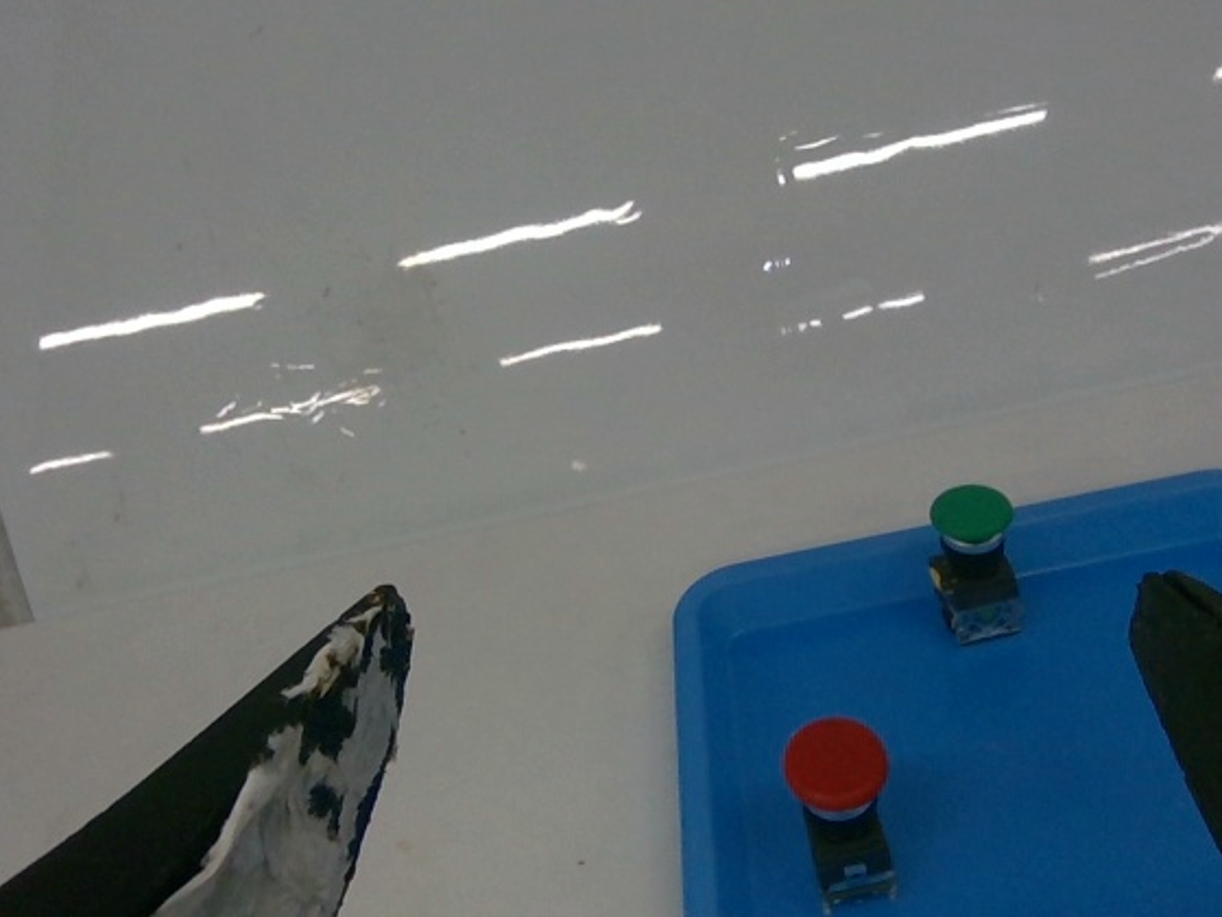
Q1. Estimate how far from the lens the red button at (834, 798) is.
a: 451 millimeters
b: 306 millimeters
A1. b

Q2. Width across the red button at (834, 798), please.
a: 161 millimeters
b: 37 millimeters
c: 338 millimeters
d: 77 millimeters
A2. b

